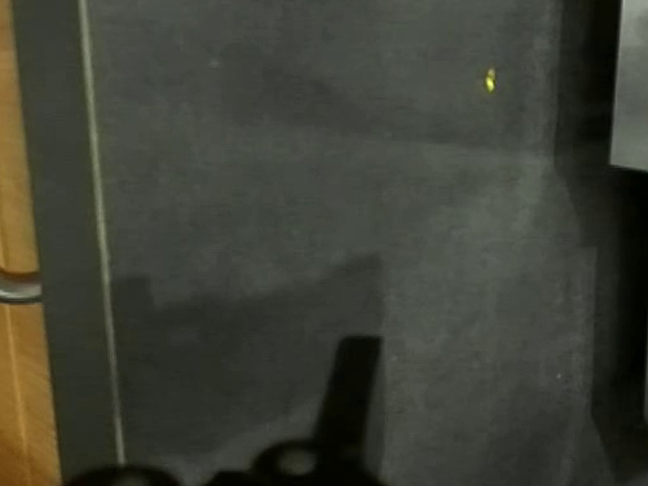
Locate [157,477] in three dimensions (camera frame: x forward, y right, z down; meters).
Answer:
(0.114, -0.019, 0.027)

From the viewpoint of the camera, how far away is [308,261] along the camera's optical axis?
0.244m

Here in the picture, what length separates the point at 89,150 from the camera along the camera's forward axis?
0.211 metres

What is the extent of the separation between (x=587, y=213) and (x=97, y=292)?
155 millimetres

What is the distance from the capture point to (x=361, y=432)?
0.127 m

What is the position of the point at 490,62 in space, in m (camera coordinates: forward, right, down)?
(0.264, 0.047, -0.051)

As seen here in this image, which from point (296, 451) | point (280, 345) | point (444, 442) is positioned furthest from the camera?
point (444, 442)

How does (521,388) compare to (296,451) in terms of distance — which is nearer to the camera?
(296,451)

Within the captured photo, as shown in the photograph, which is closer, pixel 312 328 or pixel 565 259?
pixel 312 328

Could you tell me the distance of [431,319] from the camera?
0.270 meters

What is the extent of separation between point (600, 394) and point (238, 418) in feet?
0.466

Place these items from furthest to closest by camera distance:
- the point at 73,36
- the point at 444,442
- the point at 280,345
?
the point at 444,442 → the point at 280,345 → the point at 73,36

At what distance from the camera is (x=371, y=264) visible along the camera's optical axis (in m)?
0.254

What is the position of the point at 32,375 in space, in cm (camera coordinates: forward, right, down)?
(40.4, -11.5, 5.4)

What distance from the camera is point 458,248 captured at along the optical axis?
0.270 metres

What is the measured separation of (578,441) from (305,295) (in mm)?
133

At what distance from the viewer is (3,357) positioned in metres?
0.425

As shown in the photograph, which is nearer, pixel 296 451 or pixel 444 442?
pixel 296 451

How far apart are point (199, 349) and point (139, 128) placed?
0.054 meters

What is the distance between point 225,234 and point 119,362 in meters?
0.038

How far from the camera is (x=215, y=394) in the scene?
0.236m

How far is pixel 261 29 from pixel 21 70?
2.13 inches

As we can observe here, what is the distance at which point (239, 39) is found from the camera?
0.736 feet
